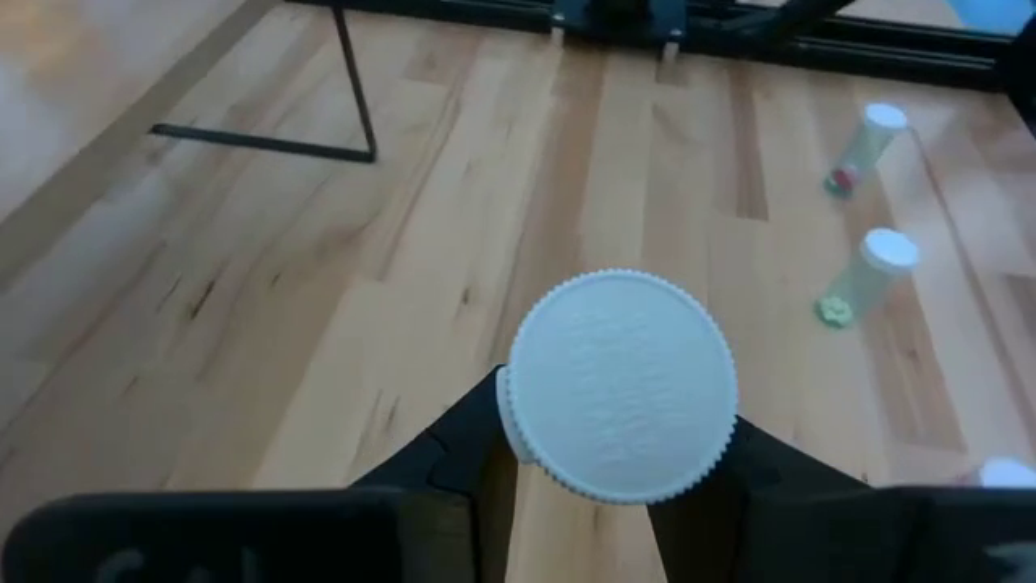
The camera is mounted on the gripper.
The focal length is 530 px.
- Whats the length of the small pale medicine bottle at (886, 258)
- 6.6 cm
- is the white cap at (617, 391) over 5 cm wide
Return a boolean.
- False
- Could you check which is nearer to the camera, the small pale medicine bottle at (886, 258) or the white cap at (617, 391)?
- The white cap
- how far apart the small pale medicine bottle at (886, 258) and the white cap at (617, 391)
- 27.5 cm
